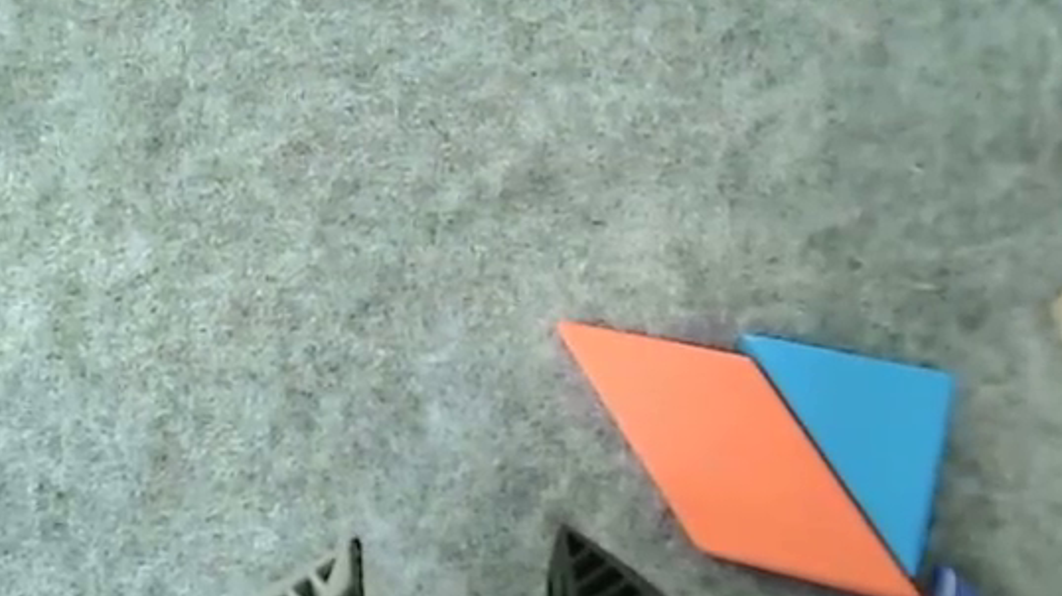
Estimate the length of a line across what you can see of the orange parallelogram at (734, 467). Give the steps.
Real size ~ 2.5 cm
Opposite edges: (675, 510), (797, 423)
Apparent size = sqrt((797 - 675)**2 + (510 - 423)**2) = 150 px
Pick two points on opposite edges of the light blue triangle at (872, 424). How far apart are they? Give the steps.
Real size ~ 2.3 cm
Opposite edges: (827, 458), (946, 371)
Apparent size = sqrt((946 - 827)**2 + (458 - 371)**2) = 147 px
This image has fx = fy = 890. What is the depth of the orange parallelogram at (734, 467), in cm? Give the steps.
Distance from the camera = focal length * real size / apparent size = 890 * 2.5 / 150 = 14.8 cm
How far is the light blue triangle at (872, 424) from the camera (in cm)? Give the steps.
Distance from the camera = focal length * real size / apparent size = 890 * 2.3 / 147 = 13.9 cm
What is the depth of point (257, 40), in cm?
19.2
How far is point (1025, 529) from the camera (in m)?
0.15
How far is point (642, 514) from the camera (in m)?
0.16
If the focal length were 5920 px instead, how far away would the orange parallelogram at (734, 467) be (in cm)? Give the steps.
Distance from the camera = focal length * real size / apparent size = 5920 * 2.5 / 150 = 98.7 cm
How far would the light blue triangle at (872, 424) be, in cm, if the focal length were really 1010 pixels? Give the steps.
Distance from the camera = focal length * real size / apparent size = 1010 * 2.3 / 147 = 15.8 cm
